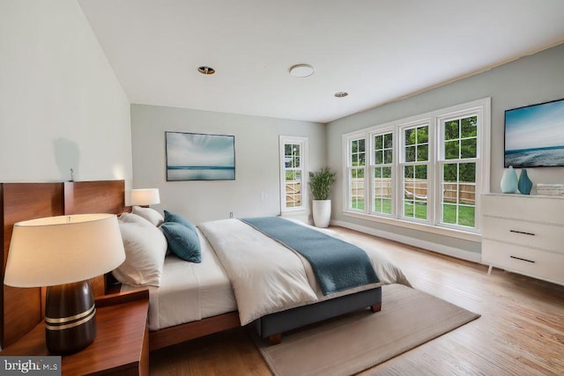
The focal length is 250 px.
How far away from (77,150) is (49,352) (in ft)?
4.22

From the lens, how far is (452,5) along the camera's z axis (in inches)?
76.7

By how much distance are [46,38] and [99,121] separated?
1.05 m

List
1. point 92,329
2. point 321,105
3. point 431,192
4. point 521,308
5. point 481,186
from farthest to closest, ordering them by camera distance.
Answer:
point 321,105, point 431,192, point 481,186, point 521,308, point 92,329

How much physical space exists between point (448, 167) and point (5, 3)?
4538mm

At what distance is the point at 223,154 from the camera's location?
4.89 metres

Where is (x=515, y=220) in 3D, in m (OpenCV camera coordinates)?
(2.51, 0.35, 2.63)

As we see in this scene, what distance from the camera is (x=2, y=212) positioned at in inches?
36.8

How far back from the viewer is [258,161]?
529cm

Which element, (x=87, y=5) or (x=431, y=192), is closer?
(x=87, y=5)

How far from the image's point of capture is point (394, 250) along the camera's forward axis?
3.96 metres

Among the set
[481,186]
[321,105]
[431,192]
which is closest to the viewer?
[481,186]

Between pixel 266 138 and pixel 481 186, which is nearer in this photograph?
pixel 481 186

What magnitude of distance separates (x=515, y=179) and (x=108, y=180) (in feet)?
14.7

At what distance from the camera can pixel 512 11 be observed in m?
2.03

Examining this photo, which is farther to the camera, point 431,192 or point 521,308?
point 431,192

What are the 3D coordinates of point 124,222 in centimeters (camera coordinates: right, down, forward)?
(-129, 28, 201)

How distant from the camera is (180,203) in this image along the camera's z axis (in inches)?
181

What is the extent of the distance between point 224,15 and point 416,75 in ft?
8.50

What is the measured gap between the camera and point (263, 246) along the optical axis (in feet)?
7.39

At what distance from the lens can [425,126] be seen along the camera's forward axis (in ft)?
13.1

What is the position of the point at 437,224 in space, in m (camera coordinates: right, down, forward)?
(2.43, 0.58, 3.83)

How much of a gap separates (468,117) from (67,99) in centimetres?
442
